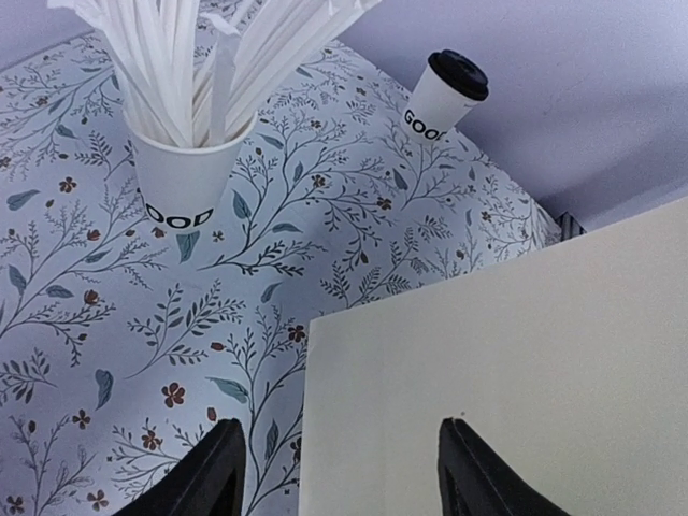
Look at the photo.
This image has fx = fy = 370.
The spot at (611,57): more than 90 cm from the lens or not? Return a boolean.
False
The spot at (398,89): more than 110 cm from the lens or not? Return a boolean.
False
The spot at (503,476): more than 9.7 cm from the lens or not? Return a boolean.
False
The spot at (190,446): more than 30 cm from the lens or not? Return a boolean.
False
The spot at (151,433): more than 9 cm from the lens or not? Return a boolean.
True
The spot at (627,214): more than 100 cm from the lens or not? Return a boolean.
False
